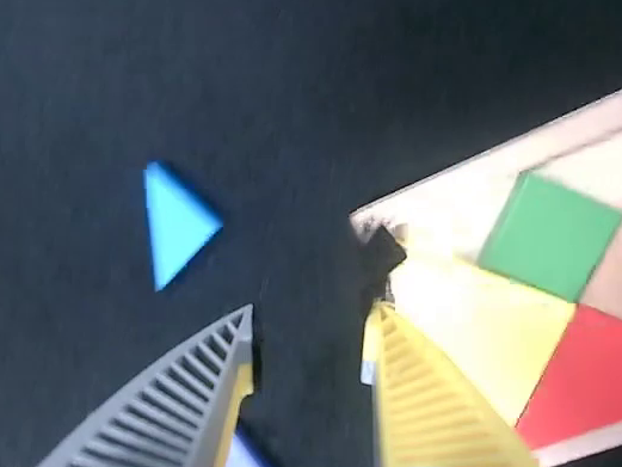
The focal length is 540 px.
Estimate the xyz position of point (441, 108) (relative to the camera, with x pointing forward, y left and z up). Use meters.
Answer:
(0.188, -0.044, 0.043)

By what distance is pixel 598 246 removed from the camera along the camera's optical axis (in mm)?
193

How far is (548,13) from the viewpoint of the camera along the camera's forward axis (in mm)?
179

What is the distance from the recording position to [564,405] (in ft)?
0.679

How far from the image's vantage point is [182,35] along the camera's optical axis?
0.188 meters

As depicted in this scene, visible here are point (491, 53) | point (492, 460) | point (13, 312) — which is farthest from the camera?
point (13, 312)

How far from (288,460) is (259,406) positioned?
26 millimetres

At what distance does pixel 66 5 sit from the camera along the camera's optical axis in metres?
0.189

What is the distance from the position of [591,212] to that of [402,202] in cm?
6.3

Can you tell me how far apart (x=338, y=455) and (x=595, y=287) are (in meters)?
0.117

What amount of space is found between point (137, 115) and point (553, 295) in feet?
0.531

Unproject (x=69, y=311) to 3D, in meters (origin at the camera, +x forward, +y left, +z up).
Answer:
(0.215, 0.097, -0.031)

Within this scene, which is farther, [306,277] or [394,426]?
[306,277]

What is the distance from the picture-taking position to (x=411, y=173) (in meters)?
0.194

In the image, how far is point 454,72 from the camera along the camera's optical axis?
185 millimetres

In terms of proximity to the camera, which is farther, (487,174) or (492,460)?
(487,174)

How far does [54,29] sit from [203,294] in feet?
0.361

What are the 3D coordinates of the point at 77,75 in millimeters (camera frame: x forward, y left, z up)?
(194, 85, 57)

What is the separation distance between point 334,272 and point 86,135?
0.346 ft

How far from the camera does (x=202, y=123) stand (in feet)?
0.639

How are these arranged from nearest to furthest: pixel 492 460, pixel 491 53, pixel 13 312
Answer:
pixel 492 460 < pixel 491 53 < pixel 13 312

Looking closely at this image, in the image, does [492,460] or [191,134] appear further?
[191,134]

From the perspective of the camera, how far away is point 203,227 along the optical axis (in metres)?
0.203
